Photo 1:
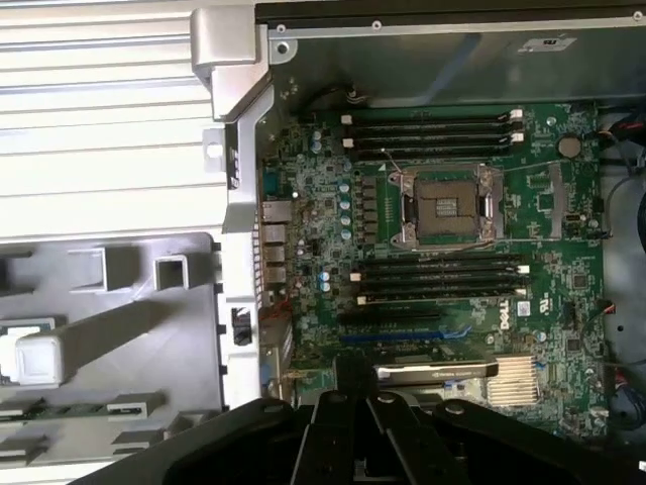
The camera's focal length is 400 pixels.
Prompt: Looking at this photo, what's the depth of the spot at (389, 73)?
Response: 282 millimetres

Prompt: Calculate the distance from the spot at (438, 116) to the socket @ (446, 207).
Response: 83 millimetres

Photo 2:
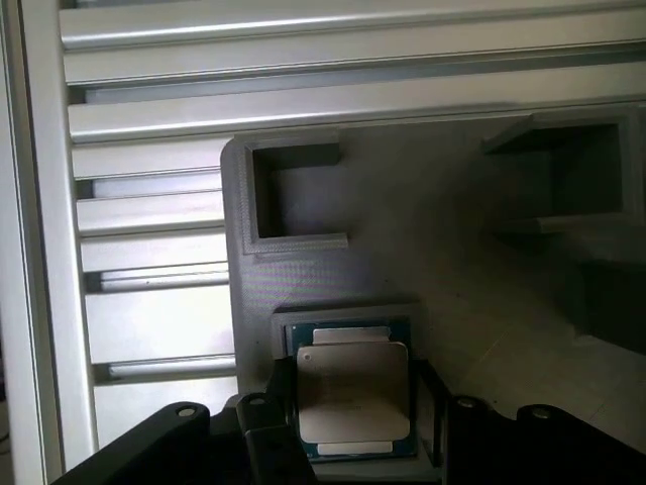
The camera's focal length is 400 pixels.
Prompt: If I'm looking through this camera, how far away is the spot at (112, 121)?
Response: 165 millimetres

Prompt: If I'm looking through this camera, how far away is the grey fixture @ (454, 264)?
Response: 161 millimetres

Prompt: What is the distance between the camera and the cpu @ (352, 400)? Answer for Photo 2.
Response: 145 millimetres

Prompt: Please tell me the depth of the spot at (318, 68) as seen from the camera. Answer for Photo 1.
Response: 260 millimetres

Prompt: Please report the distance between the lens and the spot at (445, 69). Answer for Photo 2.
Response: 167 millimetres

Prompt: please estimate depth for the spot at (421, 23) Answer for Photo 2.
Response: 166 millimetres

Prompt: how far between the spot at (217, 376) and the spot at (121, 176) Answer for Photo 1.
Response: 210 millimetres

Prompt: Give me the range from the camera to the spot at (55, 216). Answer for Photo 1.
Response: 376 millimetres

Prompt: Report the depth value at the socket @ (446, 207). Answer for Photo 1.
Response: 358 millimetres

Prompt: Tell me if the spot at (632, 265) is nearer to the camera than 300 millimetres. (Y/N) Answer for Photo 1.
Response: N

